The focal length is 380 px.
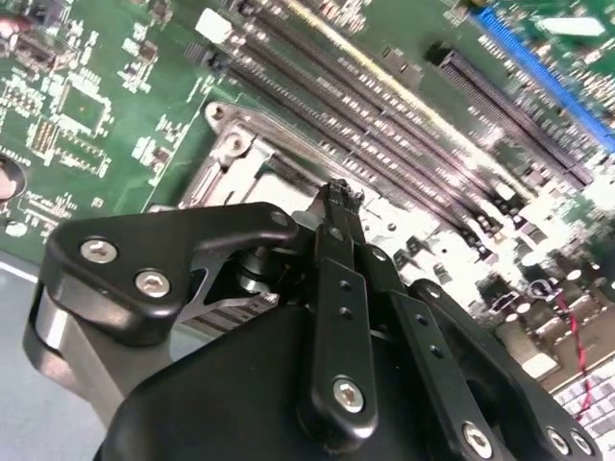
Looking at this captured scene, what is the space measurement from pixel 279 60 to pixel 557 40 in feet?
0.292

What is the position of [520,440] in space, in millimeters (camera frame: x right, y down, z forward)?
(46, 45, 80)

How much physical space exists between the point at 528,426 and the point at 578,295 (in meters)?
0.143

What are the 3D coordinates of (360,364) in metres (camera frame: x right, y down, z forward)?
(0.010, 0.026, 0.072)

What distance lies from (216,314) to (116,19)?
0.470 feet

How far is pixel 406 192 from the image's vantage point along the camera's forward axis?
0.563 ft

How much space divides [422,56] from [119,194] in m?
0.141

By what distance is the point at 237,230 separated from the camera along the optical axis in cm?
10.1

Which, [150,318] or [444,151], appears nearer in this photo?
[150,318]

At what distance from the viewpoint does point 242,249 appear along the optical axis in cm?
11.0

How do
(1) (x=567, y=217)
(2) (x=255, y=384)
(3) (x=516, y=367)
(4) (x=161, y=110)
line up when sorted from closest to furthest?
(2) (x=255, y=384) → (3) (x=516, y=367) → (4) (x=161, y=110) → (1) (x=567, y=217)

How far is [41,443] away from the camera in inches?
9.71

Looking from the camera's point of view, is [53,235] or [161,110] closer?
[53,235]

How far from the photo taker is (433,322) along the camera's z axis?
0.311 feet

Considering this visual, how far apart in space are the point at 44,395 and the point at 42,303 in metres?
0.209

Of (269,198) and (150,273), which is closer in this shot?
(150,273)

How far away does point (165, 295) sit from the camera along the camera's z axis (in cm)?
7.2

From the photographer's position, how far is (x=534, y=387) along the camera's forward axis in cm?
9.0

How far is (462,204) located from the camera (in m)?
0.174

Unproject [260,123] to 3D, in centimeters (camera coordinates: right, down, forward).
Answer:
(-1.8, -4.2, 15.3)

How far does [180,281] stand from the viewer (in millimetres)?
76

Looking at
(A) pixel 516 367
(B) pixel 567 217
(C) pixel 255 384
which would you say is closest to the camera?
(C) pixel 255 384

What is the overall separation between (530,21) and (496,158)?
6.5cm
